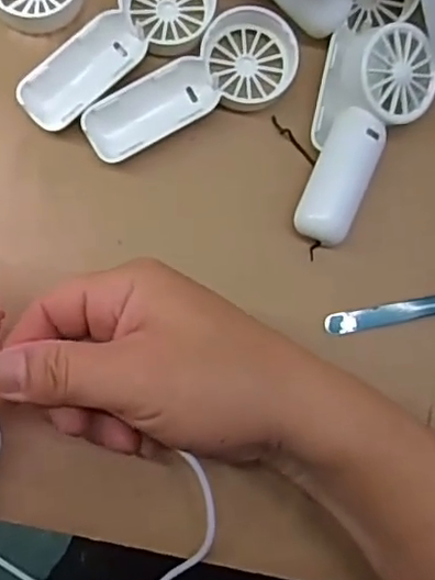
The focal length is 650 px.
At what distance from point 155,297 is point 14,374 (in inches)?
2.35

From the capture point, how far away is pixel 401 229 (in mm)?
338

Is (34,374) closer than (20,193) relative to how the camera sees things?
Yes

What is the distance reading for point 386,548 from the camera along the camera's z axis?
269 mm

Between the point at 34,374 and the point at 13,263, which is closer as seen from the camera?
the point at 34,374

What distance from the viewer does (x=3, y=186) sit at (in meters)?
0.32

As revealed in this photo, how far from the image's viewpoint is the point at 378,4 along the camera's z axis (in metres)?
0.34

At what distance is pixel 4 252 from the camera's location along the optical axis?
1.036 ft

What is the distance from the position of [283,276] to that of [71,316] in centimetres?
11.4

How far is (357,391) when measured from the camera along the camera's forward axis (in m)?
0.26

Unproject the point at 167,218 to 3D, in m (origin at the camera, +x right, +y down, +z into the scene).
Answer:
(-0.025, -0.037, 0.330)

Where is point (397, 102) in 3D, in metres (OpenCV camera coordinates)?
(0.088, -0.092, 0.318)

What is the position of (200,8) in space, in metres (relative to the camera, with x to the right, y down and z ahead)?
(-0.009, -0.147, 0.338)

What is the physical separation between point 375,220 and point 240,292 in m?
0.08

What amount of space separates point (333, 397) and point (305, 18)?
0.617ft

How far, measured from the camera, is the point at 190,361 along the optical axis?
236 mm

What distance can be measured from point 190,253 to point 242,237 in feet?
0.09

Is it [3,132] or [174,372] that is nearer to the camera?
[174,372]

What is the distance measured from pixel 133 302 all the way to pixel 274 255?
0.10 m

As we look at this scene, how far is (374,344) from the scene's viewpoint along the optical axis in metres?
0.33

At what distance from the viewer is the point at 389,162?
0.33 metres
